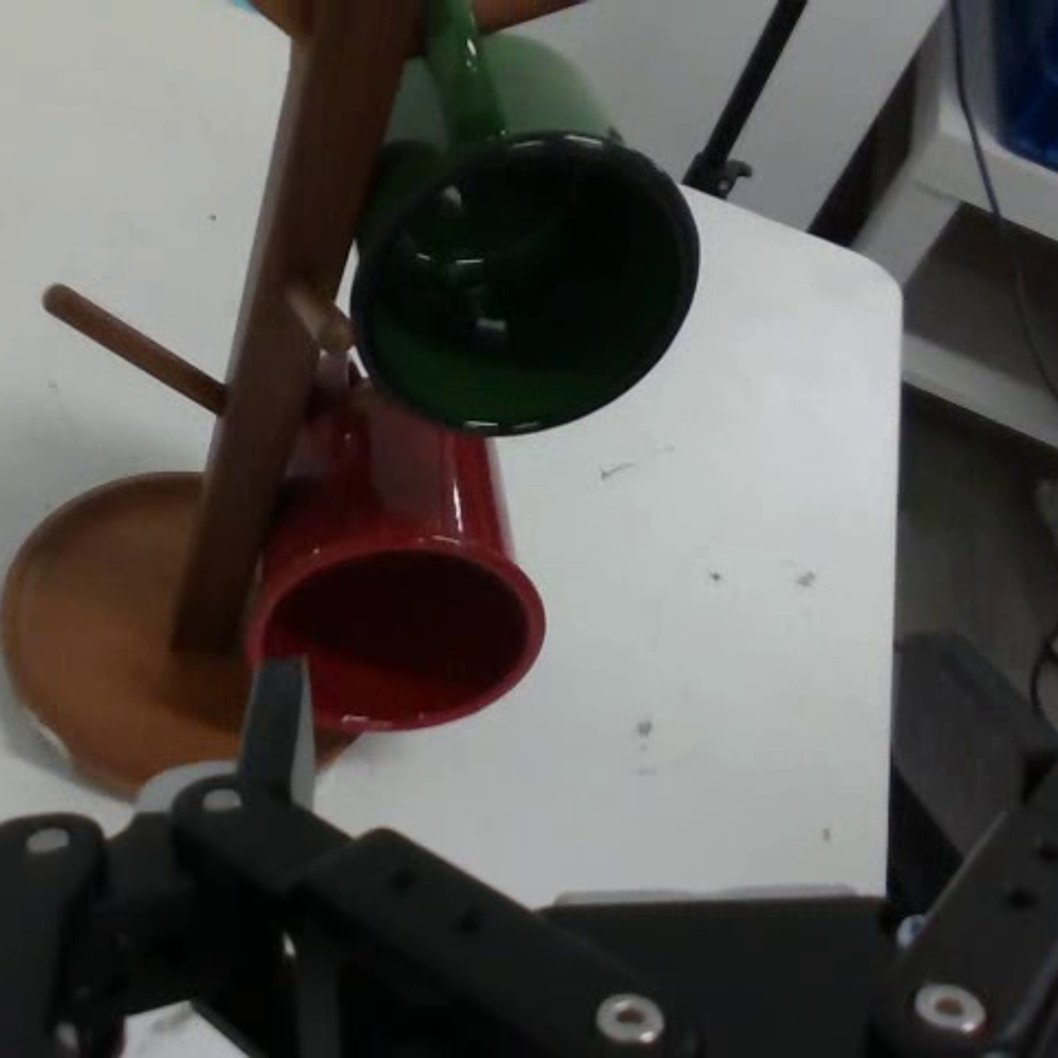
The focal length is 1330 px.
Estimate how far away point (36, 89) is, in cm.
70.8
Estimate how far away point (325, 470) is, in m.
0.418
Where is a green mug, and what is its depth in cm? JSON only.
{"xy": [530, 247], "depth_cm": 40.6}
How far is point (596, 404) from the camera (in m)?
0.371
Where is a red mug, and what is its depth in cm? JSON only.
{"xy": [402, 596], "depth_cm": 50.7}
